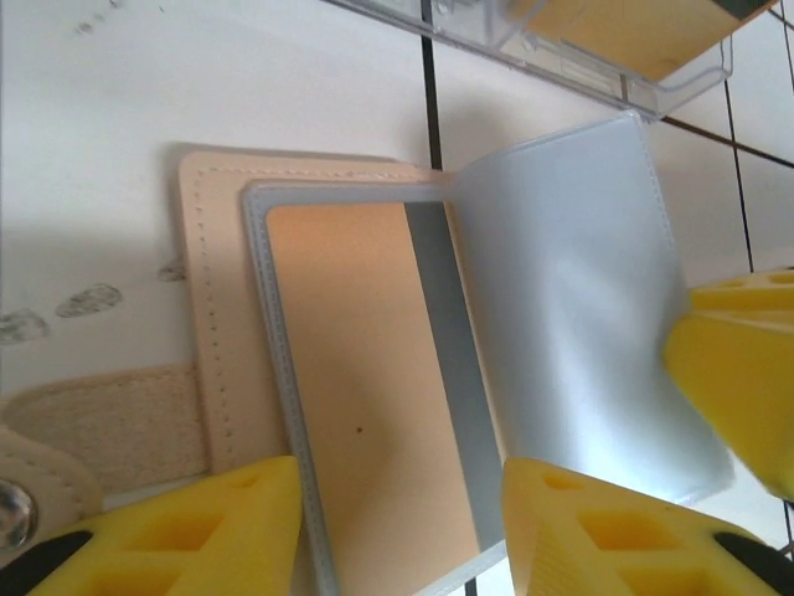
Input: What's the distance from the claw tips to the credit card located at (360, 410)?
A) 0.8 inches B) 0.4 inches
Output: A) 0.8 inches
